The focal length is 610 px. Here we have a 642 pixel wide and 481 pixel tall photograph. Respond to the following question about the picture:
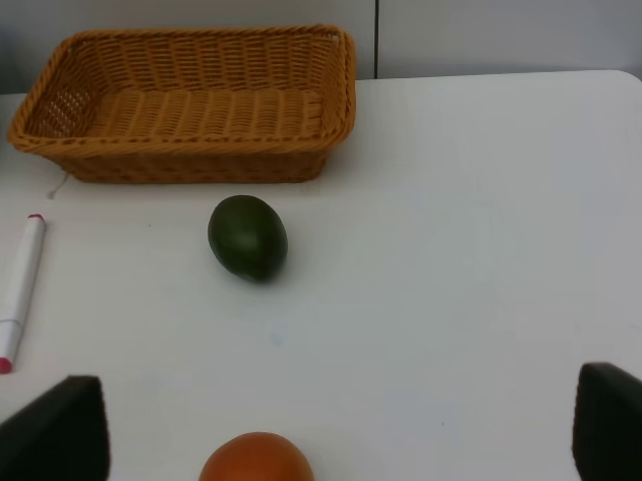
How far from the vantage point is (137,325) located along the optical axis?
474 mm

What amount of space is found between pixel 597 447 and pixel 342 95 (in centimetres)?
49.5

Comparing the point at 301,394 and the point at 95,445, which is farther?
the point at 301,394

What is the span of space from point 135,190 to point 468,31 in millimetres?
413

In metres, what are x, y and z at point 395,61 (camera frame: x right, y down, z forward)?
(0.089, -0.215, 0.741)

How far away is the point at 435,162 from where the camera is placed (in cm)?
59.5

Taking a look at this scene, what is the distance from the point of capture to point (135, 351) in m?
0.458

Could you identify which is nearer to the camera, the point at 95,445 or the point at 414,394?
the point at 95,445

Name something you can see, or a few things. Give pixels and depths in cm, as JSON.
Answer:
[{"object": "marker", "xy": [18, 290], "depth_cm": 48.9}, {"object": "orange-red fruit", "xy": [257, 463], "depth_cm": 33.4}]

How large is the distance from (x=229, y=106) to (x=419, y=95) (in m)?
0.213

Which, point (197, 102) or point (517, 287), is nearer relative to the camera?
point (517, 287)

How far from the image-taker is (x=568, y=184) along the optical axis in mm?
563

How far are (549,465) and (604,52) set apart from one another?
0.522 m

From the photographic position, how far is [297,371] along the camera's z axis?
438 millimetres

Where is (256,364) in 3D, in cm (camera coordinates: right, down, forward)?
(-4.6, 9.0, 44.4)

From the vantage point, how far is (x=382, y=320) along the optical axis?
0.465m

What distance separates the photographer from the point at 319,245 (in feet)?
1.714

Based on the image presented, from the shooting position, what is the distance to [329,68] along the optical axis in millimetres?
687
